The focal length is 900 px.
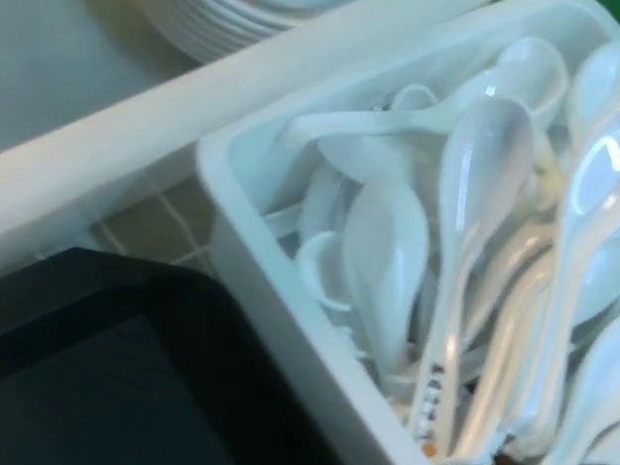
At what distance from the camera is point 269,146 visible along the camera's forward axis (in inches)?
16.40

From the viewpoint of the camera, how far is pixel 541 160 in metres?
0.44

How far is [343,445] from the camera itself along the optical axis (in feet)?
1.35

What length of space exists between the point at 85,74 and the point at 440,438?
27.7 centimetres

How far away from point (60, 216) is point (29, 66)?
0.14 meters

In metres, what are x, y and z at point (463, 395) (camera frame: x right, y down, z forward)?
(0.067, 0.071, 0.399)

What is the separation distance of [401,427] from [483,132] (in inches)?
5.69

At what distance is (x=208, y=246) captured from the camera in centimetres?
47.0

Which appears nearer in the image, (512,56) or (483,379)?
(483,379)

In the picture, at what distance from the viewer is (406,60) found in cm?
45.1

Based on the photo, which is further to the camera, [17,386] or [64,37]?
[64,37]

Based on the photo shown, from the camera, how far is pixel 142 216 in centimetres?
46.2

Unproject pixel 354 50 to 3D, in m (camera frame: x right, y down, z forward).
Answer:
(0.018, -0.076, 0.386)

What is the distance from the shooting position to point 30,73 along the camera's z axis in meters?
0.48

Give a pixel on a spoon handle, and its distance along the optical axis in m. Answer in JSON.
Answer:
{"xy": [558, 460], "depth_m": 0.385}

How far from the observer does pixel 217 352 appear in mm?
436
